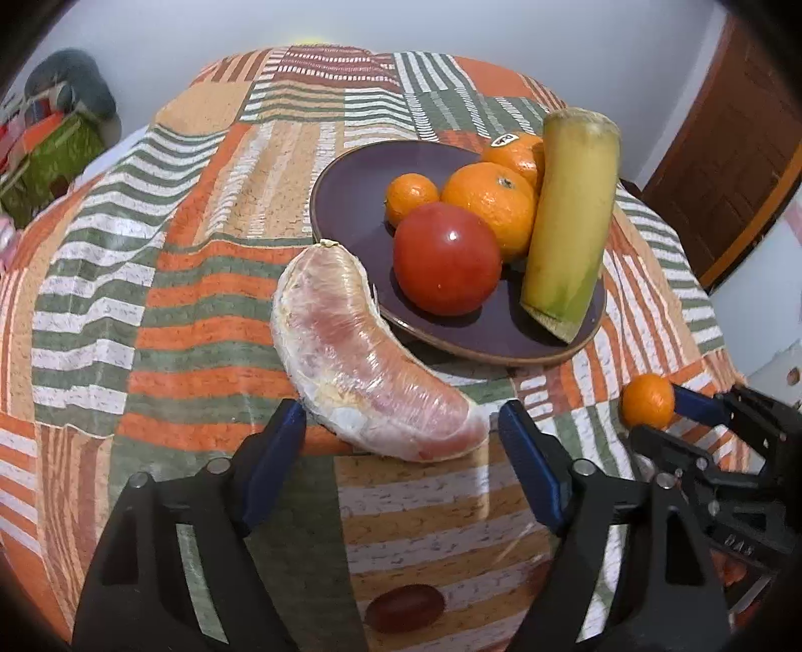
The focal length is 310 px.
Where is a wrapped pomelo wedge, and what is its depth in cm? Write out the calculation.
Position in the image: (360, 351)
Opposite edges: (313, 414), (399, 341)
Size in pixels = sqrt((399 - 313)^2 + (414 - 341)^2) = 113 px
True size ≈ 4.4 cm
Depth = focal length * true size / size in pixels = 310 * 4.4 / 113 = 12.1 cm
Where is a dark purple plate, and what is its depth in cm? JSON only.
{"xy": [350, 199], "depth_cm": 16.9}
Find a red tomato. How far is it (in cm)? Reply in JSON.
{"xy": [446, 257], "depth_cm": 11.6}
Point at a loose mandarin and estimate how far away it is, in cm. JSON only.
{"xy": [646, 400], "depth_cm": 12.7}
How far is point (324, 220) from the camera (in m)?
0.148
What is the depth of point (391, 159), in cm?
20.1
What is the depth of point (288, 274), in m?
0.117
